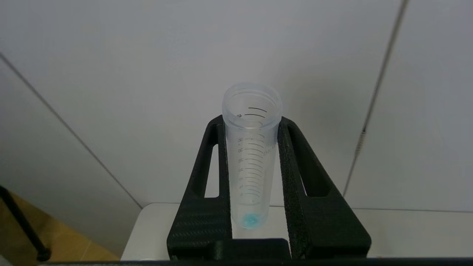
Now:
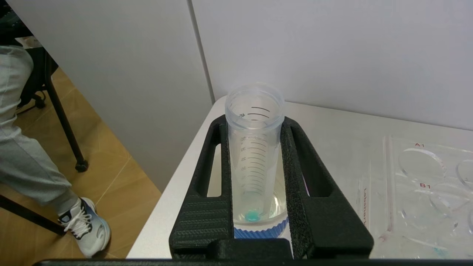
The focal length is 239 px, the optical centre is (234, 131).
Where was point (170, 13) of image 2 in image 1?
[94, 170]
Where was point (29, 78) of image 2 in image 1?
out of view
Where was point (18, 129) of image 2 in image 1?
out of view
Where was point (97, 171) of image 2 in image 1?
[61, 257]
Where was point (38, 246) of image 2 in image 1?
out of view
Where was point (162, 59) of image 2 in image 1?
[97, 188]
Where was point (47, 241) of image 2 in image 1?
out of view
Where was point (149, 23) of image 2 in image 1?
[81, 173]
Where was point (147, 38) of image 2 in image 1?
[82, 178]
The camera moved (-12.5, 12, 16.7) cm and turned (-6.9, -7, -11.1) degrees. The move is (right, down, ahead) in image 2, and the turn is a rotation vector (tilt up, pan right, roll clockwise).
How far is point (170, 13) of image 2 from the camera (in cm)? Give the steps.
Match in image 1: (94, 170)
Lens distortion: small
Without the rotation = (94, 170) rotated by (6.9, 7, 11.1) degrees = (130, 117)
Disparity in y = 117 - 13 = 104 px
Pixels from centre = 117 - 131 = -14 px
Depth = (focal length * move down - pixels from centre * move ahead) / disparity = (239 * 12 - (-14) * 16.7) / 104 = (2868 - (-233.8)) / 104 = 3101.8 / 104 = 29.8 cm
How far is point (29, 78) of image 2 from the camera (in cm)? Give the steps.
Match in image 1: out of view, so can't triangulate
Estimated depth ~ 99.2 cm
